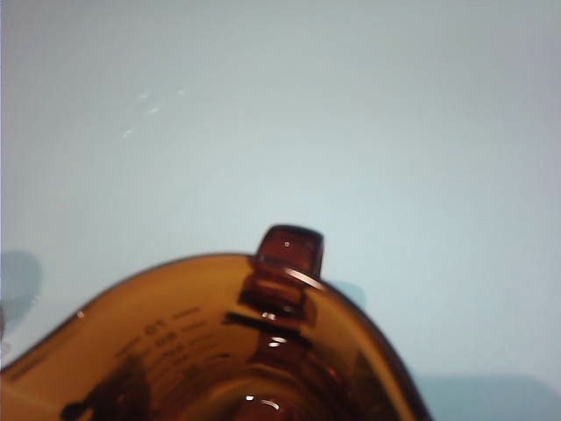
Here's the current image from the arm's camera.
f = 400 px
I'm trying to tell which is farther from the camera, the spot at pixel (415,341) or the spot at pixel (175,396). the spot at pixel (415,341)
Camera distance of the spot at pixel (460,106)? ~6.8 inches
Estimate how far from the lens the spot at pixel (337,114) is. ~7.3 inches
